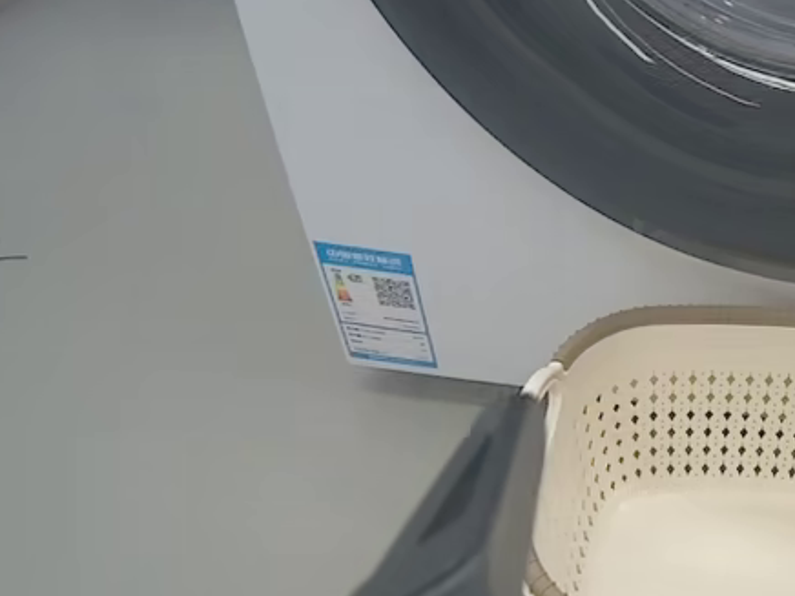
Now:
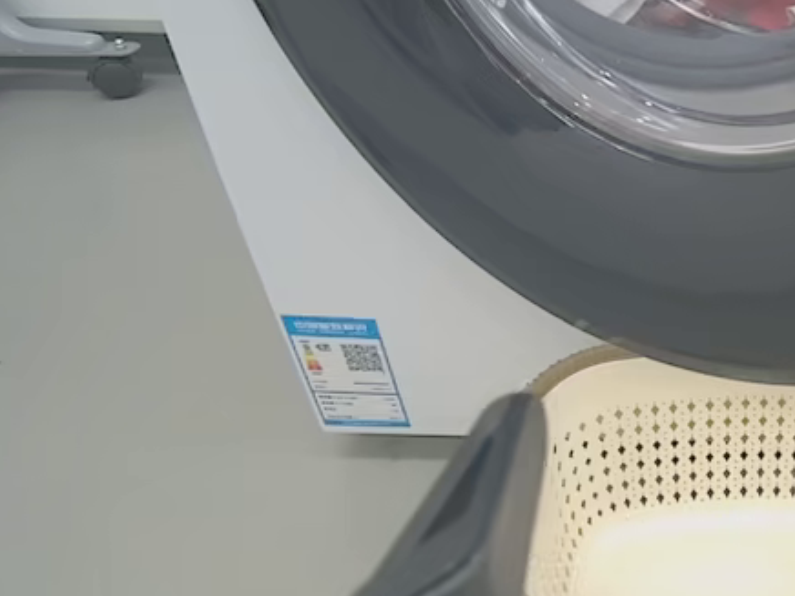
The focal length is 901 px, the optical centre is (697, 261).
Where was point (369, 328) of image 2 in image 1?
[403, 264]
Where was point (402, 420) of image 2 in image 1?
[429, 360]
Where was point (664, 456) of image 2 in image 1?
[696, 427]
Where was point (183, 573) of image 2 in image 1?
[194, 492]
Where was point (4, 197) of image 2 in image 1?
[45, 86]
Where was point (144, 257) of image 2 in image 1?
[181, 161]
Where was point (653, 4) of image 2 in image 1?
out of view
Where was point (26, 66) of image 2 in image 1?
out of view
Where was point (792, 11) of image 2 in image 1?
out of view
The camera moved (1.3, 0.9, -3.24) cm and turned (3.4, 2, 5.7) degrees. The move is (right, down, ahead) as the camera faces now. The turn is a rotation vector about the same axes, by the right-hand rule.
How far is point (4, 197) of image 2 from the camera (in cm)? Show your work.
Match in image 1: (45, 86)
Lens distortion: too large to triangulate
Estimated depth ≈ 92.6 cm
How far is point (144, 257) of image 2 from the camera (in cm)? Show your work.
Match in image 1: (181, 161)
Lens distortion: small
With the camera's turn undone = (181, 161) rotated by (-3.4, -2, -5.7) degrees = (135, 267)
Shift in y = 267 - 257 = 10 px
Pixels from centre = 267 - 261 = 6 px
Depth = (focal length × move down - pixels from centre × move ahead) / shift = (901 × 0.9 - 6 × (-3.24)) / 10 = (810.9 - (-19.44)) / 10 = 830.34 / 10 = 83.0 cm
